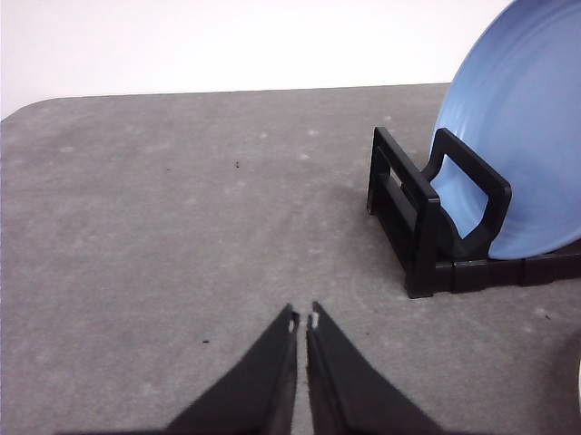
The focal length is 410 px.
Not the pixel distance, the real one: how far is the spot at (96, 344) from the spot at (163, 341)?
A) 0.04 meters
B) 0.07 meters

A) 0.04 meters

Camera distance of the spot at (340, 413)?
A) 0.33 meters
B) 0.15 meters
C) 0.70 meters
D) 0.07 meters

D) 0.07 meters

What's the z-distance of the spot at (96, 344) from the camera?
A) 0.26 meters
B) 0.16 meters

A) 0.26 meters

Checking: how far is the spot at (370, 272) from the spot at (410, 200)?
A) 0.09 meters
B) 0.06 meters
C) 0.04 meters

B) 0.06 meters

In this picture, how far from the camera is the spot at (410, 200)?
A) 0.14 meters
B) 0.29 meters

B) 0.29 meters

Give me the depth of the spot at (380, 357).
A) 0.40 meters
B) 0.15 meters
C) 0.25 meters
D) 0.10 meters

C) 0.25 meters

